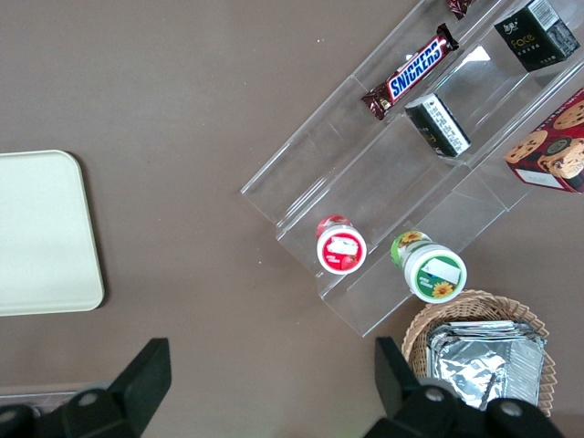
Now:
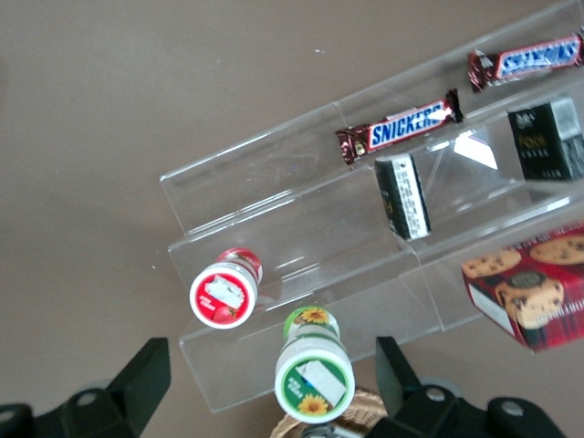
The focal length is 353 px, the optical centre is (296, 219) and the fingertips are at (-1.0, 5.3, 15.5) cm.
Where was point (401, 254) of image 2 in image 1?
[454, 168]
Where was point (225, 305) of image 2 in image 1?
[346, 255]
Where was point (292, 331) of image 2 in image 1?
[402, 252]
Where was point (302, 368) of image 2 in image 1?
[425, 267]
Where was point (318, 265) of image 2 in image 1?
[392, 204]
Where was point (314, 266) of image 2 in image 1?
[390, 206]
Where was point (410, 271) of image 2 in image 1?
[464, 178]
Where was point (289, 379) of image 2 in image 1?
[419, 278]
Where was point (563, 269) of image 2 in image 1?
[581, 127]
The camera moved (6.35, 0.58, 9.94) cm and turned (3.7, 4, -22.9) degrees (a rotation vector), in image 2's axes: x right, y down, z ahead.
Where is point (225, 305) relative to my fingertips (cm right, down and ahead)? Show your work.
In image 1: (346, 255)
Lens distortion: small
Without the rotation = (346, 255) rotated by (-3.7, -4, 22.9) degrees = (300, 289)
Shift in x = 300 − 225 = 75 px
Pixels from centre = 300 − 296 = 4 px
Depth = (focal length × move right − pixels from centre × move ahead) / shift = (353 × 6.35 − 4 × 9.94) / 75 = (2241.55 − 39.76) / 75 = 2201.79 / 75 = 29.4 cm
Right of the camera = (x − centre x) × depth / focal length = (225 − 296) × 29.4 / 353 = -5.9 cm
Down from the camera = (y − centre y) × depth / focal length = (305 − 219) × 29.4 / 353 = 7.2 cm
Offset = (right, down, depth) − fingertips = (-5.9, 7.2, 29.4) − (-1.0, 5.3, 15.5) = (-4.9, 1.9, 13.9) cm
Between the fingers? no
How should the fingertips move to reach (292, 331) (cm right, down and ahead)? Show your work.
In image 1: (402, 252)
Lens distortion: small
Without the rotation = (402, 252) rotated by (-3.7, -4, 22.9) degrees = (352, 308)
Shift in x = 352 − 292 = 60 px
Pixels from centre = 352 − 296 = 56 px
Depth = (focal length × move right − pixels from centre × move ahead) / shift = (353 × 6.35 − 56 × 9.94) / 60 = (2241.55 − 556.64) / 60 = 1684.91 / 60 = 28.1 cm
Right of the camera = (x − centre x) × depth / focal length = (292 − 296) × 28.1 / 353 = -0.3 cm
Down from the camera = (y − centre y) × depth / focal length = (331 − 219) × 28.1 / 353 = 8.9 cm
Offset = (right, down, depth) − fingertips = (-0.3, 8.9, 28.1) − (-1.0, 5.3, 15.5) = (0.7, 3.6, 12.6) cm
Between the fingers? no
